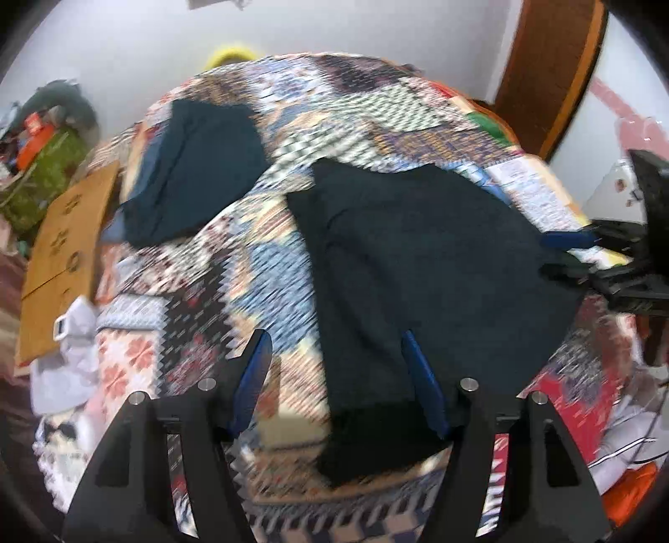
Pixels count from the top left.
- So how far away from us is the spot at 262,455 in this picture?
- The camera is 115 mm from the spot at 262,455.
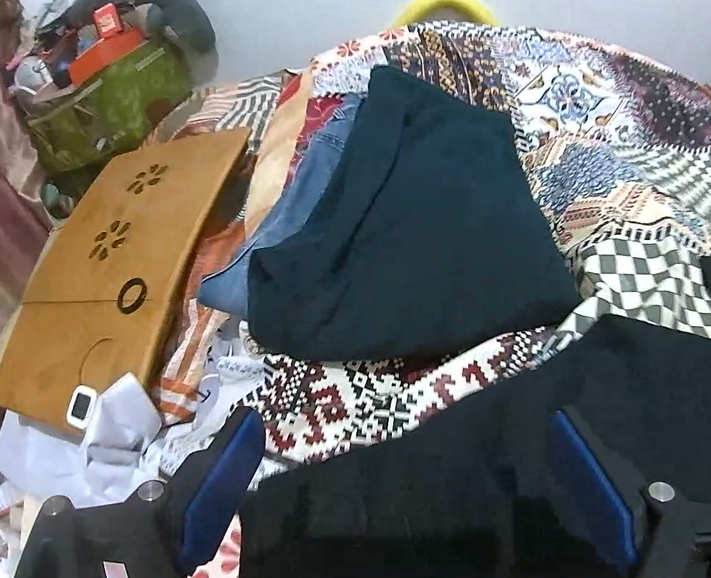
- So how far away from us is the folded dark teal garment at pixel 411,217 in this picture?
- The camera is 335 mm from the folded dark teal garment at pixel 411,217.
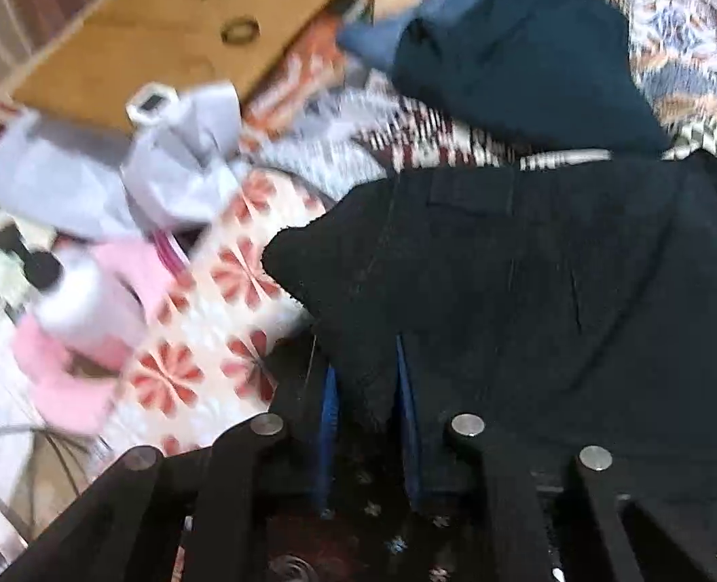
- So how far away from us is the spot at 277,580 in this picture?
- The camera is 131 mm from the spot at 277,580.
